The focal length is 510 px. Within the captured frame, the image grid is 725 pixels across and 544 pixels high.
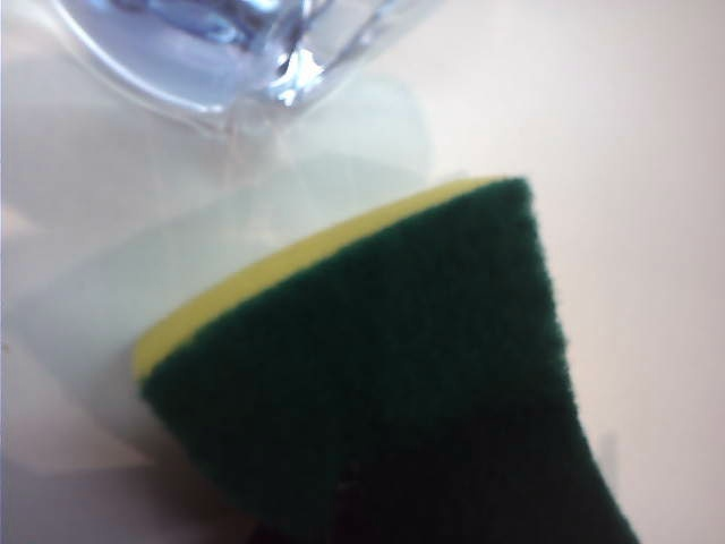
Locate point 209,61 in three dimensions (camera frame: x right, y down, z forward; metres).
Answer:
(-0.029, -0.037, 0.091)

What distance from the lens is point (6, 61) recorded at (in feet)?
0.27

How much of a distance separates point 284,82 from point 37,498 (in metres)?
0.08

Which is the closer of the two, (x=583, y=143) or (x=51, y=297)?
(x=51, y=297)

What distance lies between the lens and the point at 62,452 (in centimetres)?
8.5

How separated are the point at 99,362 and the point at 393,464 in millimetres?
52

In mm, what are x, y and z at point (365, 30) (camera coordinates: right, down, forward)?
(-1, -49, 104)

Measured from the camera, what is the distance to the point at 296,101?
0.324 ft

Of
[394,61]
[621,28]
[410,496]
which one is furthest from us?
[621,28]

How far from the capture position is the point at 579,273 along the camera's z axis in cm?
12.5

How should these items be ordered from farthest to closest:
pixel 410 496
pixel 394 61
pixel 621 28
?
pixel 621 28 → pixel 394 61 → pixel 410 496

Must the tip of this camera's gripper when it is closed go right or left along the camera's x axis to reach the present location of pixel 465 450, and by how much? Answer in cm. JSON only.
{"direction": "right", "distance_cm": 2.4}

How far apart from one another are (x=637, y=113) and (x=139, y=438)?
135mm

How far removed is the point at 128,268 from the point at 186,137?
2.5 cm

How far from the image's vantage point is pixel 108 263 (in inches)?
3.43

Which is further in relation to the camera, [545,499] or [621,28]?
[621,28]

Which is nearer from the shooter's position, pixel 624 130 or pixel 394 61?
pixel 394 61

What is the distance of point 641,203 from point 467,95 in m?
0.06

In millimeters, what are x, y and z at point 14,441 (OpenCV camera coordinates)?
(-57, 27, 82)

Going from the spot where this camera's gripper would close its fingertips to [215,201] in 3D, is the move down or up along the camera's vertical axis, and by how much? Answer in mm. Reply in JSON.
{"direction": "up", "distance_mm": 51}

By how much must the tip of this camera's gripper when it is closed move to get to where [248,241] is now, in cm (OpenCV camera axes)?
(-1.4, -4.4, 0.1)

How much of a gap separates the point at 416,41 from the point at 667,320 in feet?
0.32

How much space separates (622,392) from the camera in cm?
13.1

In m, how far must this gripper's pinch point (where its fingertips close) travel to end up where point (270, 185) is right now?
0.06

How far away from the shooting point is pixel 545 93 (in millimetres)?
121

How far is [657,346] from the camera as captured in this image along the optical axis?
135mm

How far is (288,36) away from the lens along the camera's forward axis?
3.78 inches
